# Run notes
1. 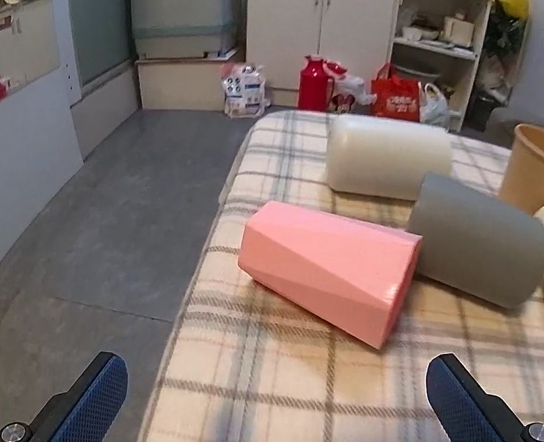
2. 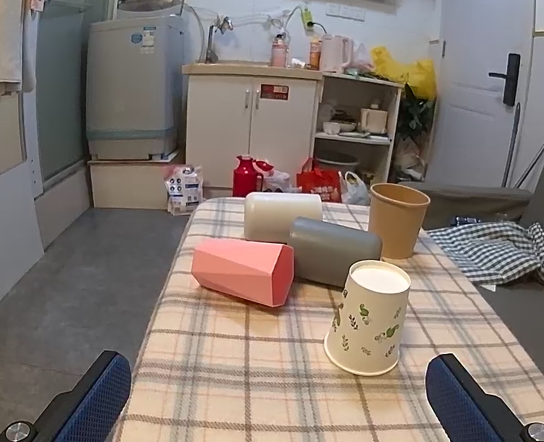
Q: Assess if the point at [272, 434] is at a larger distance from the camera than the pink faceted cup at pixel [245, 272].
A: No.
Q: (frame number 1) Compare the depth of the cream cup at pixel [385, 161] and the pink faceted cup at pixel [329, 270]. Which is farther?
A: The cream cup.
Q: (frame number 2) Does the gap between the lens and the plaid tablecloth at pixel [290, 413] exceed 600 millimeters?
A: No.
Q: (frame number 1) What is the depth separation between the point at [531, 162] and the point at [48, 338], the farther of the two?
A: ~471 millimeters.
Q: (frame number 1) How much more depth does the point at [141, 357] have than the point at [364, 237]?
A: ~541 millimeters.
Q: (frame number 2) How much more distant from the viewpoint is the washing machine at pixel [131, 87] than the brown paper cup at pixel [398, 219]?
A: ~1259 millimeters.
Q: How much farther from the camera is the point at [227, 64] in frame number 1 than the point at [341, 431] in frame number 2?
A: 1419 millimeters.
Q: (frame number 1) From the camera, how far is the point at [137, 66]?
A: ~1696 millimeters.
